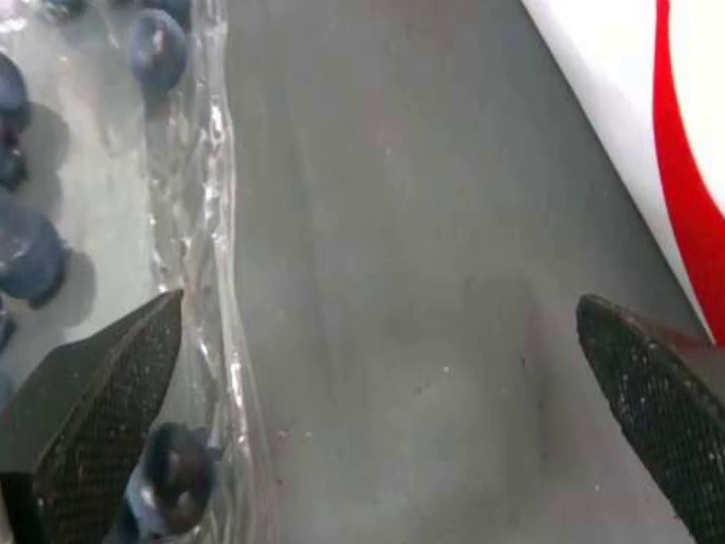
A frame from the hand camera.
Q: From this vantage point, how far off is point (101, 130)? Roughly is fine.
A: 0.16 m
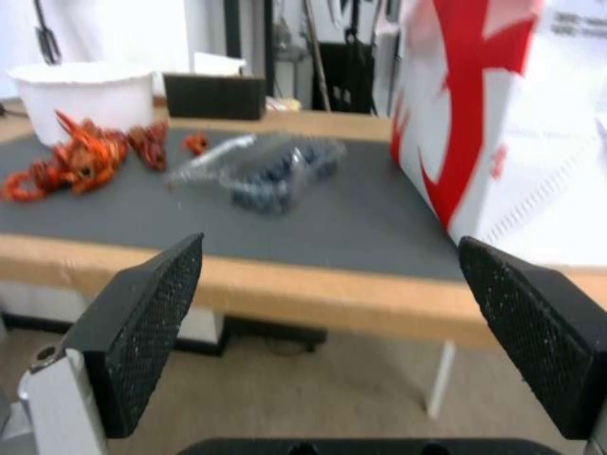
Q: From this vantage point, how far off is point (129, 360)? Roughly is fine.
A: 0.07 m
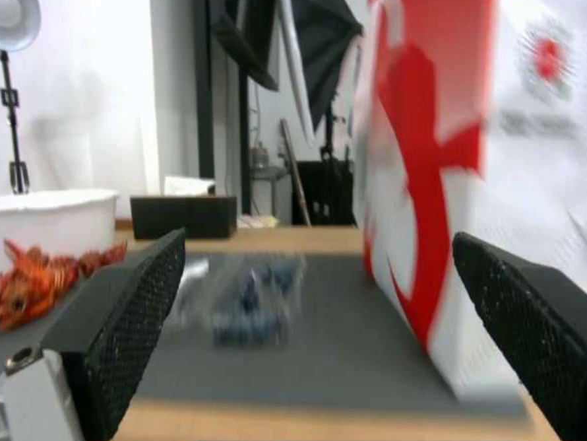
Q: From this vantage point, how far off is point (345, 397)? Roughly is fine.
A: 0.25 m
